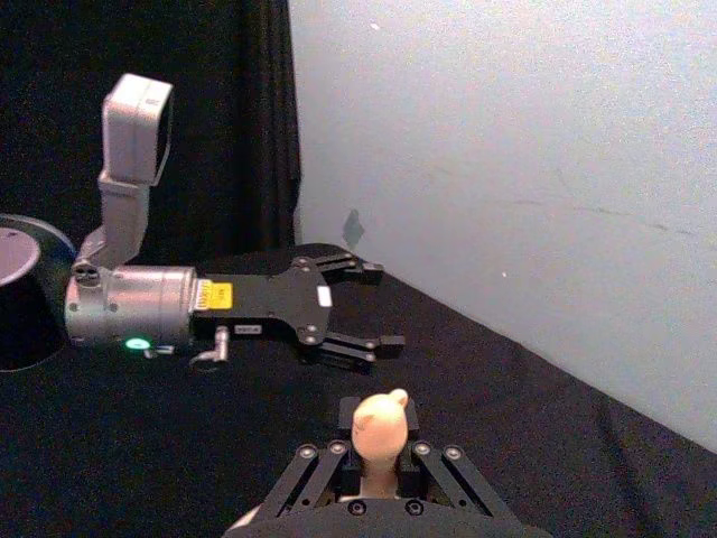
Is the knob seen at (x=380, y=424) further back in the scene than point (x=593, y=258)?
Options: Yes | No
No
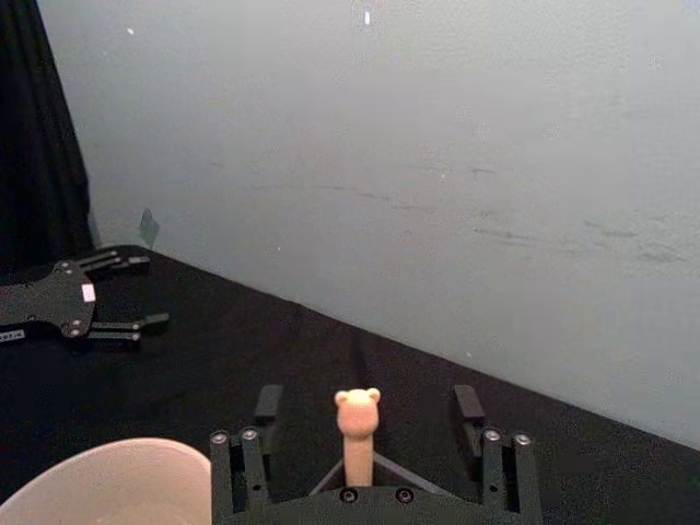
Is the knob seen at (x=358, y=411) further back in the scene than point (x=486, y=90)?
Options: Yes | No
No
